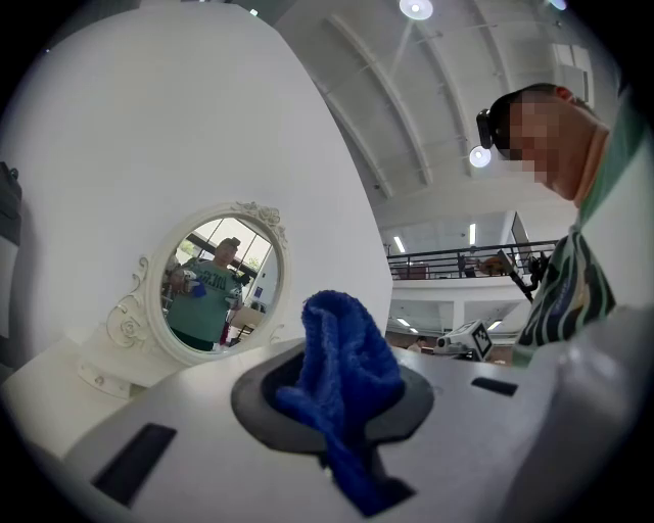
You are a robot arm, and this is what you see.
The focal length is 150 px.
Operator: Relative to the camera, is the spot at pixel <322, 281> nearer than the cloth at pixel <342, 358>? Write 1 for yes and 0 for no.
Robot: 0
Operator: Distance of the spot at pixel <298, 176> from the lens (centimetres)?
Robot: Approximately 84.6 centimetres.
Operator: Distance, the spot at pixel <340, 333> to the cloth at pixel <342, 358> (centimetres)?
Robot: Approximately 1.4 centimetres.
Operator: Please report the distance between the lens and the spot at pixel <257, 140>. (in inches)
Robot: Approximately 25.0 inches.
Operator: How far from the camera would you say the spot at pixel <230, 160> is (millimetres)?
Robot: Approximately 542 millimetres.
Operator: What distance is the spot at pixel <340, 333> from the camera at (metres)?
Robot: Approximately 0.080 metres.
